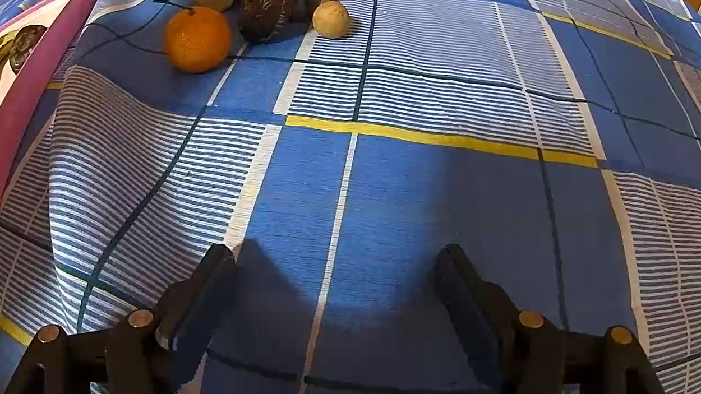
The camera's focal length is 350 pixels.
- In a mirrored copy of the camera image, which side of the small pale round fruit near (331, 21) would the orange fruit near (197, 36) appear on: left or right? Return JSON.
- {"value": "right"}
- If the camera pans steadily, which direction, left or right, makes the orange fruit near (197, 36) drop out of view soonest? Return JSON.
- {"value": "right"}
